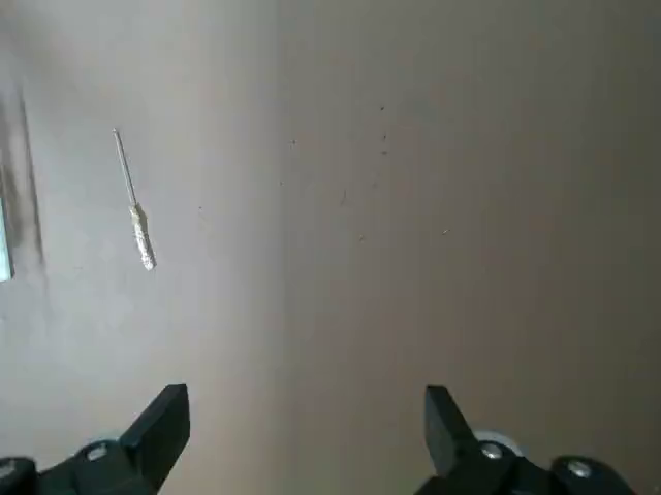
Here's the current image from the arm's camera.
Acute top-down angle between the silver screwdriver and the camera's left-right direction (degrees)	81
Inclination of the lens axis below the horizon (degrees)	79
